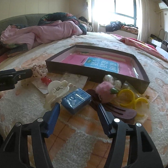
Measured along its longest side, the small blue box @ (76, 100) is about 0.044m.
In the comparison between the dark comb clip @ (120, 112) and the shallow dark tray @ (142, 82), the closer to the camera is the dark comb clip.
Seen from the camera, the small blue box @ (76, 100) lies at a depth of 0.119m.
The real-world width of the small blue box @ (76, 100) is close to 0.031m.
